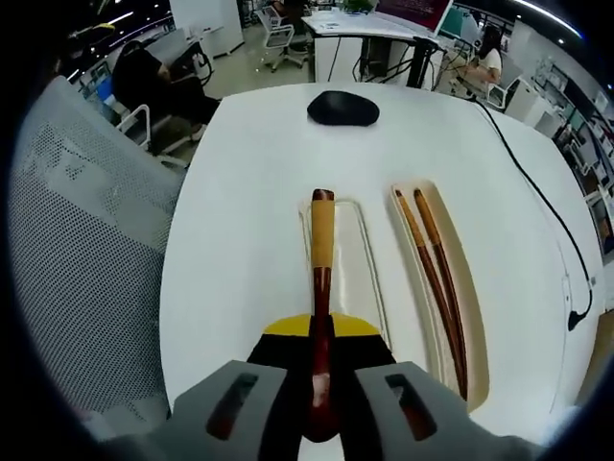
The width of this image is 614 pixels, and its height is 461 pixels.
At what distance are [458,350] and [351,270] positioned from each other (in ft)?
0.42

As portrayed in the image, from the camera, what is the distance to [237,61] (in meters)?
2.44

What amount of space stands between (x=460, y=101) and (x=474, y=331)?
1.545ft

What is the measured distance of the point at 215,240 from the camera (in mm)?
183

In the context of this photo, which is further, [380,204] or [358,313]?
[380,204]

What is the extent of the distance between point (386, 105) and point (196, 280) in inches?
14.25

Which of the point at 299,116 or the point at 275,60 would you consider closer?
the point at 299,116

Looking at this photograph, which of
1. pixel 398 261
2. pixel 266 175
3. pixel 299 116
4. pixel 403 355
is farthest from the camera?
pixel 299 116

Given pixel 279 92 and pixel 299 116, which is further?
pixel 279 92

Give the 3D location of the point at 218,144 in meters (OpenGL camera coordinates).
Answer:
(-0.143, 0.113, -0.250)

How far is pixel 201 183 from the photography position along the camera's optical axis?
0.713 feet

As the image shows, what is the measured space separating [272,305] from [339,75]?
2034 millimetres

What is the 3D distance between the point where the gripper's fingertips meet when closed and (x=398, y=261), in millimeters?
76

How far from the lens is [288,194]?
204 mm

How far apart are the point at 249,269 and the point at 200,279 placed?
54mm

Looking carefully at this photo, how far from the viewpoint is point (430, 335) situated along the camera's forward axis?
12.7 centimetres

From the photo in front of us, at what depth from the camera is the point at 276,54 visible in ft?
7.21

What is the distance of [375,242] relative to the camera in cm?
17.8

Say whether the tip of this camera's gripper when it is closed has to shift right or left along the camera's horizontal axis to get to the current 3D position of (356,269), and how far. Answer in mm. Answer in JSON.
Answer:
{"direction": "right", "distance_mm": 21}

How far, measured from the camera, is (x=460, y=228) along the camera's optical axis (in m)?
0.18

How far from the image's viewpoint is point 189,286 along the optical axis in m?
0.16

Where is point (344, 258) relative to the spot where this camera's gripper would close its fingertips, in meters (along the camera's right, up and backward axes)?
(0.012, 0.025, -0.044)

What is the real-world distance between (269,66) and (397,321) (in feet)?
10.11

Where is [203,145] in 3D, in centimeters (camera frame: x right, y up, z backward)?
(-17.1, 11.7, -25.2)

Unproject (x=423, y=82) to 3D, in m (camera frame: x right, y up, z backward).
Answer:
(0.968, 1.301, -1.338)

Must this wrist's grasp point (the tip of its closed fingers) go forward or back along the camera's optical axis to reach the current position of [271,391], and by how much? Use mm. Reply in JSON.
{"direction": "back", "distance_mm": 83}

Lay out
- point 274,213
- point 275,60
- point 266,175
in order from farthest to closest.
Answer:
1. point 275,60
2. point 266,175
3. point 274,213
